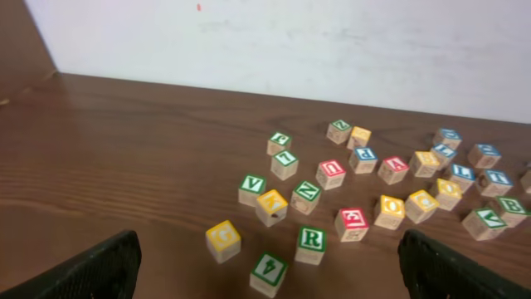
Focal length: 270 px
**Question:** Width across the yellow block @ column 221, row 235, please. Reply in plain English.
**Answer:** Something like 3.0 centimeters.

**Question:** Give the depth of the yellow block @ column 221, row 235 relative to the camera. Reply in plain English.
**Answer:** About 30.6 centimeters.

